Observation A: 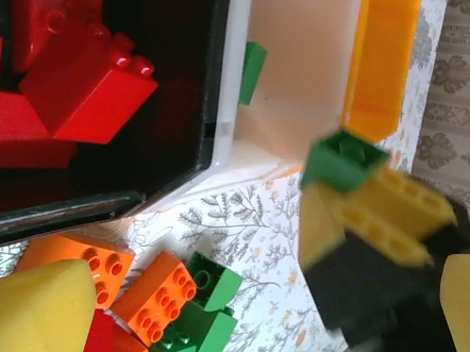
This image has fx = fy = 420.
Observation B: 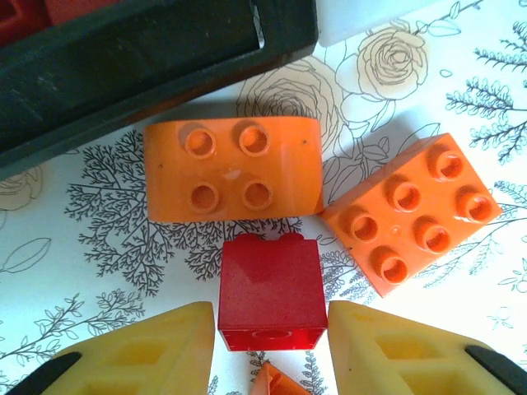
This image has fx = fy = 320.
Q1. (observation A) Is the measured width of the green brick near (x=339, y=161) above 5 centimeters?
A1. Nope

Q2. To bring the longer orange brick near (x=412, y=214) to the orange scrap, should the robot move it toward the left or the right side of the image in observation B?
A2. Left

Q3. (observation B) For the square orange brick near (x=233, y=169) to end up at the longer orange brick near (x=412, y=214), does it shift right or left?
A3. Right

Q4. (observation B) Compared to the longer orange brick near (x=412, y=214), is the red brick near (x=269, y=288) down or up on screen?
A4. Down

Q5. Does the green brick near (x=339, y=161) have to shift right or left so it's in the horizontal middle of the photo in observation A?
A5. Left

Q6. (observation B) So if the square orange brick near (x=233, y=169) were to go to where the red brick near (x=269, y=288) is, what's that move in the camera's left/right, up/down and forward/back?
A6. Right by 1.1 centimeters, down by 3.4 centimeters, back by 0.8 centimeters

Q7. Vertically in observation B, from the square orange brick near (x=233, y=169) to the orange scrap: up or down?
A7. Down

